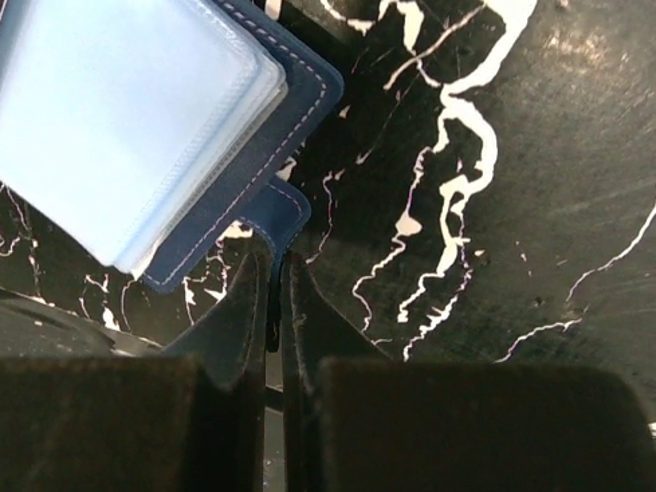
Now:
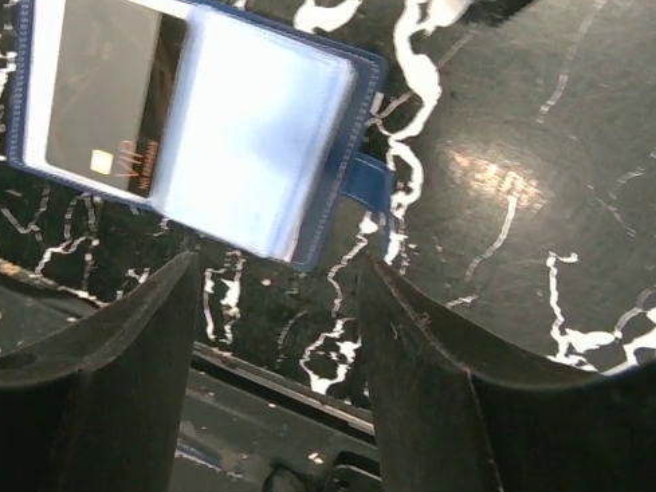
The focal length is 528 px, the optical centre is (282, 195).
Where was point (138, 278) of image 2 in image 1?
[100, 285]
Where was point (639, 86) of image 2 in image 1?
out of view
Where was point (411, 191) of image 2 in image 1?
[478, 174]
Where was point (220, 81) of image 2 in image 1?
[131, 17]
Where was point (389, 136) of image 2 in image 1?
[440, 87]
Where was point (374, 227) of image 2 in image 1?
[417, 226]
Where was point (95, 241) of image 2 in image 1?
[34, 243]
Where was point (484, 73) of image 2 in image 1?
out of view
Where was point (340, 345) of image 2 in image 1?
hidden
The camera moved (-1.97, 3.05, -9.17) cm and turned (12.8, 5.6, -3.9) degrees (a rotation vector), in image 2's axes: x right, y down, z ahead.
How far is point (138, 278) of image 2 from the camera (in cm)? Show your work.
In image 1: (100, 285)
Lens distortion: small
Corrected for the turn = (100, 285) rotated by (-12.8, -5.6, 3.9) degrees = (15, 404)
Shift in y = 404 - 278 = 126 px
Pixels from centre = 404 - 195 = 209 px
Depth = (focal length * move down - pixels from centre * move ahead) / shift = (528 * 3.05 - 209 * (-9.17)) / 126 = (1610.4 - (-1916.53)) / 126 = 3526.93 / 126 = 28.0 cm
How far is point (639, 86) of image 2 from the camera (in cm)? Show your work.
In image 1: out of view, so can't triangulate
Depth by eye ≈ 19.5 cm
